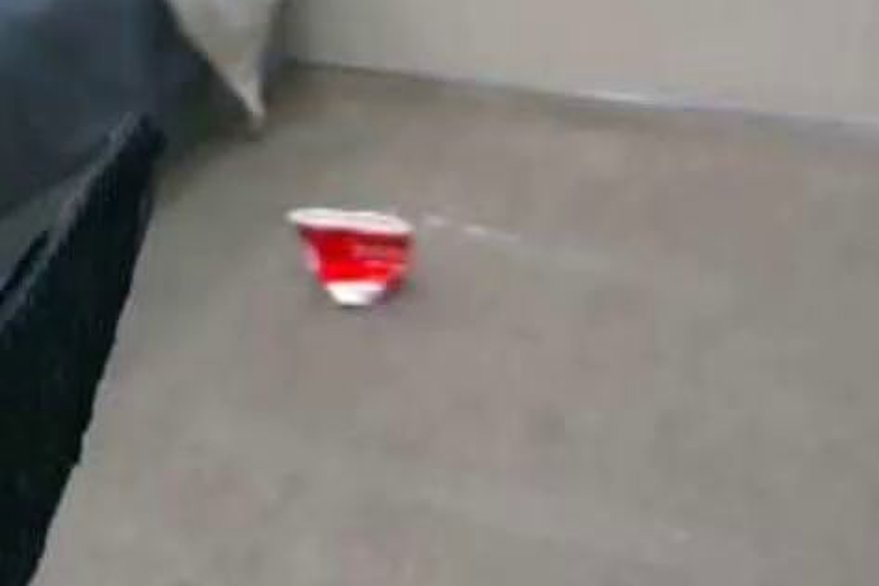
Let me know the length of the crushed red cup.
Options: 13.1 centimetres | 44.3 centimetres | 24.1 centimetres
13.1 centimetres
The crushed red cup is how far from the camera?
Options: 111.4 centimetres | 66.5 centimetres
111.4 centimetres
